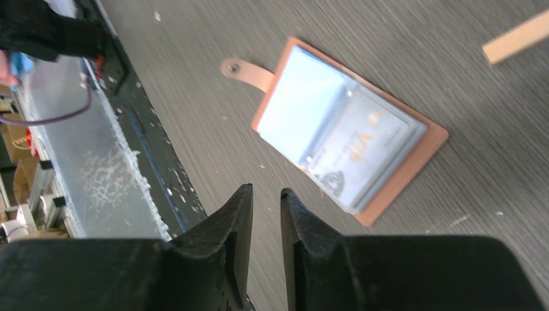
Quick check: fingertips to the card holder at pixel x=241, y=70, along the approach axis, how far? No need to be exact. About 17 centimetres
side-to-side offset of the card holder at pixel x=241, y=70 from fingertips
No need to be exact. Left by 3 centimetres
